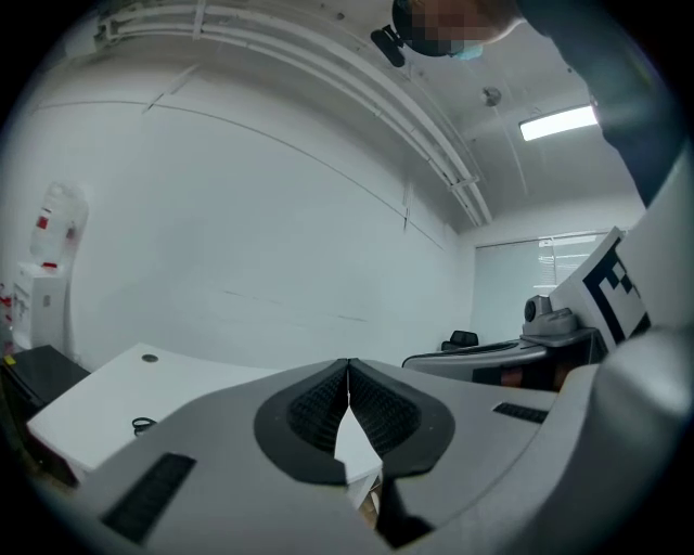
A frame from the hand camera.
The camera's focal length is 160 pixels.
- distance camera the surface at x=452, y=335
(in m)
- It's 1.76 meters away.
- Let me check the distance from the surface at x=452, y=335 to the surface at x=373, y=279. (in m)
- Close to 1.37 meters.
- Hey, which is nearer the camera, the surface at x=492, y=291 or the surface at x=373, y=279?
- That's the surface at x=373, y=279.
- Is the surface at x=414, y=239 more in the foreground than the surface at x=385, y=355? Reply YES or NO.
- NO.
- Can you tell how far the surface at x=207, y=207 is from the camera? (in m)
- Maybe 0.72 meters.
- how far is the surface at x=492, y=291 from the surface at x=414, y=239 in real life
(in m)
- Straight line: 1.35 meters.
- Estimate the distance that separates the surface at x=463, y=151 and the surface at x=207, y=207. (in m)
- 2.72 meters or so.
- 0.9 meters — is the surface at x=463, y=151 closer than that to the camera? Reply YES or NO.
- NO.
